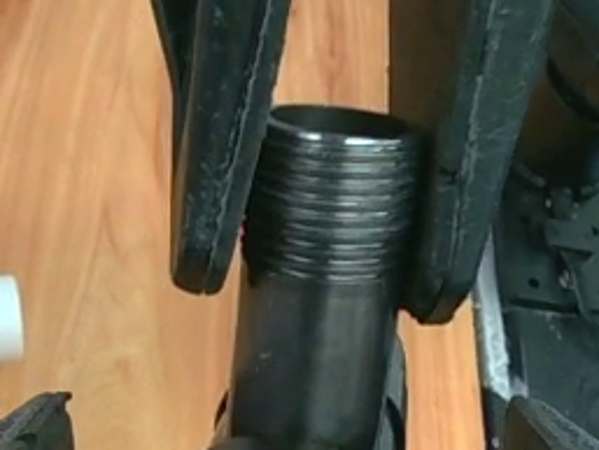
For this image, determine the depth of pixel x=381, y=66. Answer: It's about 59 centimeters away.
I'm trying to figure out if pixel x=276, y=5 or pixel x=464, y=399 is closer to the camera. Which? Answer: Pixel x=276, y=5 is in front.
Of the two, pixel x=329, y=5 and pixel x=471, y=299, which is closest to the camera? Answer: The nearer one is pixel x=471, y=299.
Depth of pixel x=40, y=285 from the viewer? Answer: Roughly 45 centimeters.
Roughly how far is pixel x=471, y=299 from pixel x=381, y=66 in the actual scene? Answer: It comes to 15 centimeters.
